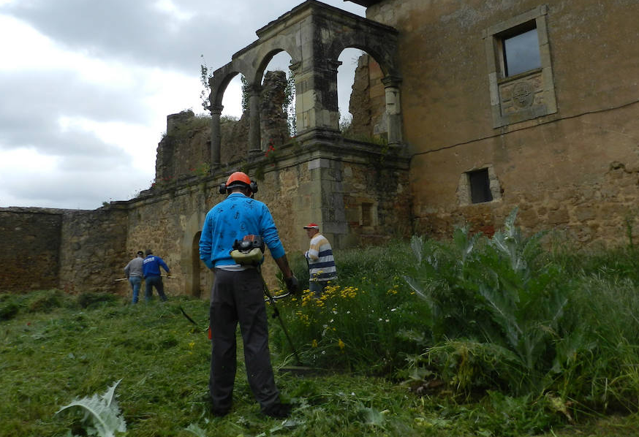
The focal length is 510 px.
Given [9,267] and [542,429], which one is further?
[9,267]

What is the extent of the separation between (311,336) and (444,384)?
1889mm

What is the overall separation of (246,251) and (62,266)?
15.8 metres

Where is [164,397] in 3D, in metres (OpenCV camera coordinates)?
(-1.23, 1.42, 4.02)

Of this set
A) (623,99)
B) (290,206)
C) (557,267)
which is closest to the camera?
(557,267)

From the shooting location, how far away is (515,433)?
290 centimetres

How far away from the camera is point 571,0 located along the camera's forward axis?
9.57 metres

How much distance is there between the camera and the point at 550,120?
9.75 m

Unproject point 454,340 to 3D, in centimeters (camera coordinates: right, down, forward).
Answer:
(102, 92, 384)

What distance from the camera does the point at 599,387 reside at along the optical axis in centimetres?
306

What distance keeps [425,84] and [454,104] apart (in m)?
0.99

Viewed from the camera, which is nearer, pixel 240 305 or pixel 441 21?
pixel 240 305

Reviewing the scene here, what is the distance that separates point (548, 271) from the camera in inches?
137

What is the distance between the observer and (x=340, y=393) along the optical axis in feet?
12.4

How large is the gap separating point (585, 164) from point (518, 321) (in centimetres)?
694

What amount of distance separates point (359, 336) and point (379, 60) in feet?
29.1

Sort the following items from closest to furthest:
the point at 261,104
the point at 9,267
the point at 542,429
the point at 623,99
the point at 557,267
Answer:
the point at 542,429
the point at 557,267
the point at 623,99
the point at 261,104
the point at 9,267

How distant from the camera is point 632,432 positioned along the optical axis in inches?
107

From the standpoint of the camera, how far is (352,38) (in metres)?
11.4

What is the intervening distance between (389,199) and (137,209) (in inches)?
363

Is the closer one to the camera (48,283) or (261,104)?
(261,104)

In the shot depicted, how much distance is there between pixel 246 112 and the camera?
1829 centimetres

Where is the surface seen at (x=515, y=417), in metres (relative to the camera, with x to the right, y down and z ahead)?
(1.19, 1.20, 3.06)
